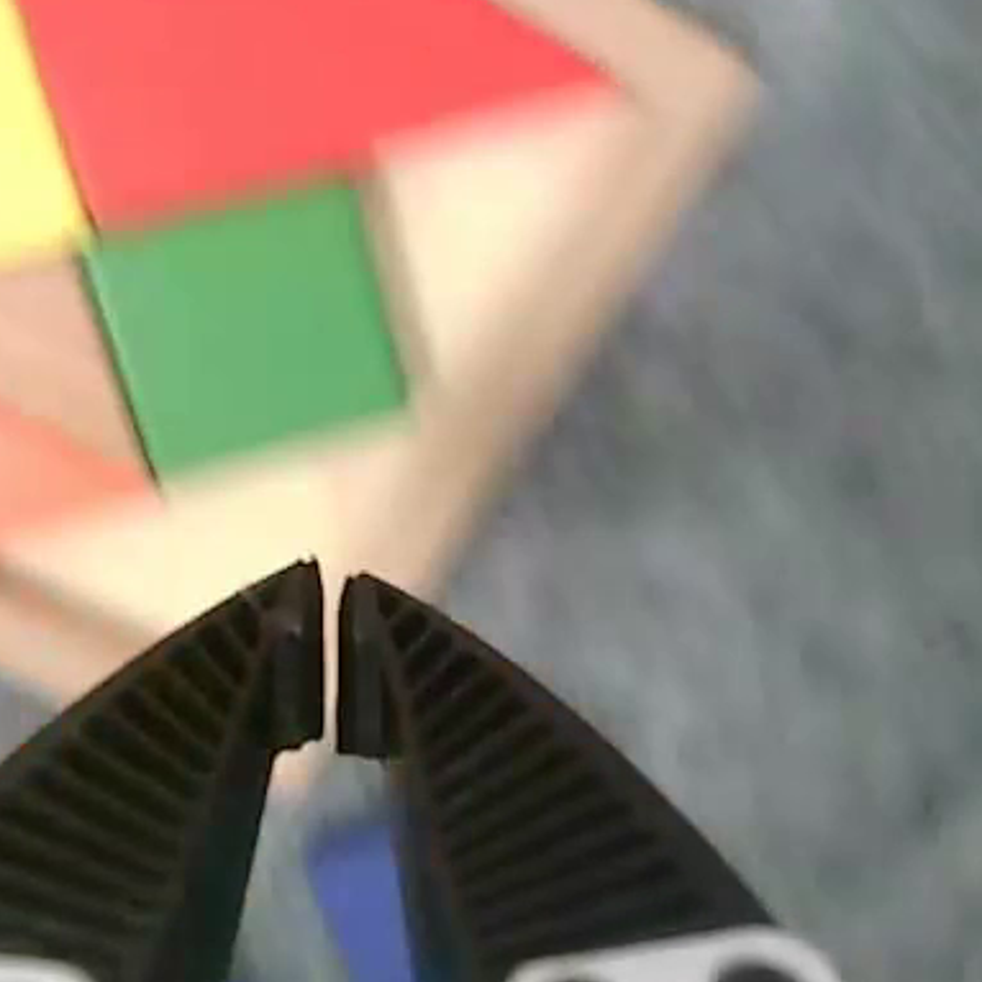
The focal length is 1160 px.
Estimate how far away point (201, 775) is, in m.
0.096
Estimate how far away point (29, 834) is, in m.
0.088
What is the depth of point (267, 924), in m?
0.183
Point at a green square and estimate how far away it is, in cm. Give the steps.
Pixel: (252, 321)
Opposite edges: (114, 362), (383, 296)
Span in the image = sqrt((383 - 114)^2 + (362 - 296)^2) = 277 px
Physical span: about 3.6 cm
Distance from the camera = focal length * physical span / span in the image = 1160 * 3.6 / 277 = 15.1 cm
